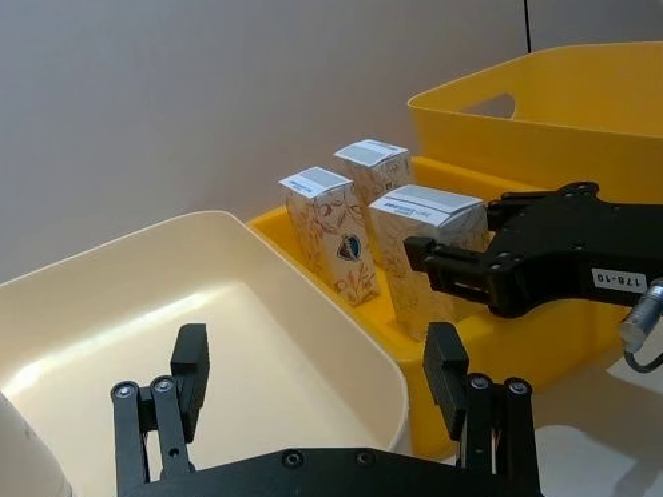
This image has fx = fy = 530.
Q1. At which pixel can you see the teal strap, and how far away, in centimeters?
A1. There isn't a teal strap in this view.

Q2. what is distance of the point at x=476, y=295 to the camera
Use centimeters.
A2. 25.3cm

Q3. How far is the cream bin at x=316, y=319 from where the picture was taken (centimeters)?
A3. 31.0cm

Q4. How far back from the lens is the point at x=107, y=418 (centimeters)?
A4. 35.9cm

